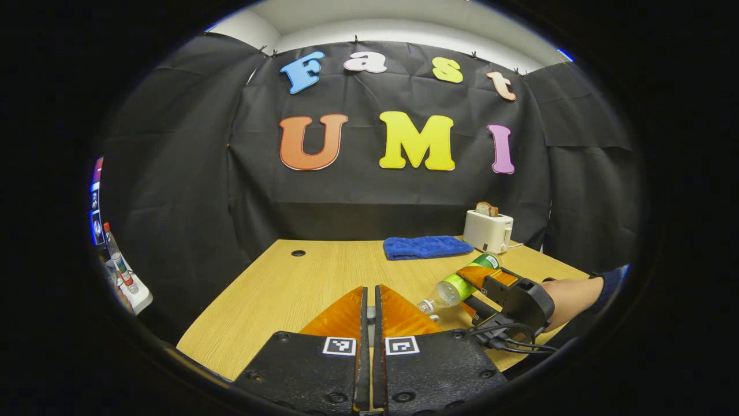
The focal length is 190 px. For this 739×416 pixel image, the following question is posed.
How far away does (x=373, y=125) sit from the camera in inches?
27.00

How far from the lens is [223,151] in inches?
23.18

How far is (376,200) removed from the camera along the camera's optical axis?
28.14 inches

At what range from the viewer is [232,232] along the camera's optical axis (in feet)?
2.201

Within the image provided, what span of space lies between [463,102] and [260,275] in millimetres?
1157

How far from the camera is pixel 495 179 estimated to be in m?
0.713

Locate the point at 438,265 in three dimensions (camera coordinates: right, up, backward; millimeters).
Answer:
(222, -184, -530)

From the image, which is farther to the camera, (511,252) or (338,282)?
(511,252)

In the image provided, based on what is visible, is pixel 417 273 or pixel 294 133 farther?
pixel 294 133

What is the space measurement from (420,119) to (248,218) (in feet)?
2.949

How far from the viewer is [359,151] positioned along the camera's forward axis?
70.0 cm

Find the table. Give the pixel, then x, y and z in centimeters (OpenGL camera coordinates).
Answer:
(277, 300), at (-20.3, -22.1, -33.6)

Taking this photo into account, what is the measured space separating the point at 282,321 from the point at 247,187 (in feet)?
2.201

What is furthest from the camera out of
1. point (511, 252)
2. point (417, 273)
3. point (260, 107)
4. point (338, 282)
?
point (260, 107)

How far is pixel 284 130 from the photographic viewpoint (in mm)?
670

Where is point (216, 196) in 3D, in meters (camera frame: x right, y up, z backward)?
(-0.644, 0.083, -0.589)

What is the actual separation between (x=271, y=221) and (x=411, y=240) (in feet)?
1.945

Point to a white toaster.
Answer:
(488,230)

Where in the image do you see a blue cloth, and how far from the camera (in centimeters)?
[428, 247], 62.0 centimeters

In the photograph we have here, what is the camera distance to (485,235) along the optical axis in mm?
560
